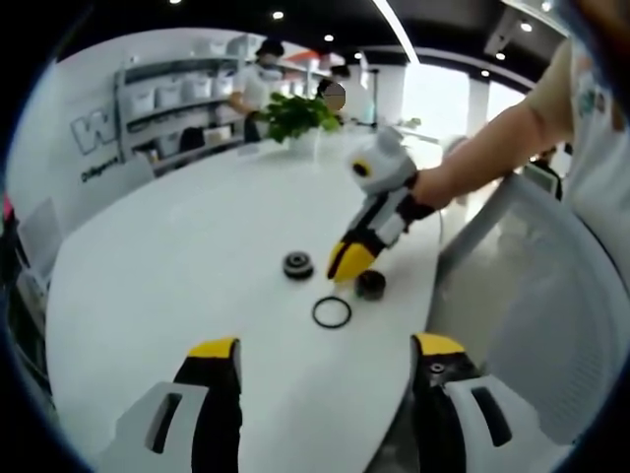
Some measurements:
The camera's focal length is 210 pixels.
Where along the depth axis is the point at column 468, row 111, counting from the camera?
324.0 cm, roughly.
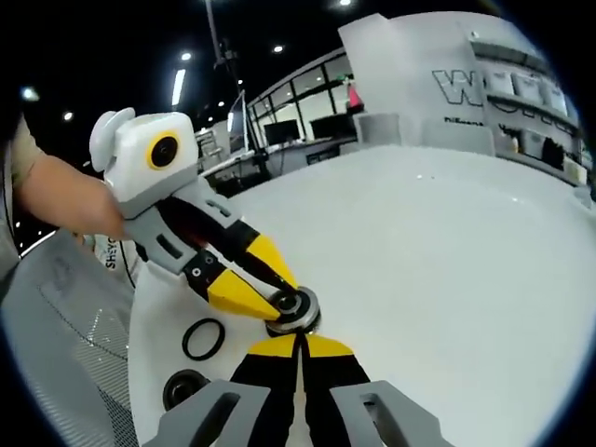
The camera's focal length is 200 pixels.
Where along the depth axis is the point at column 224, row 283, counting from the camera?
11.4 cm, roughly.
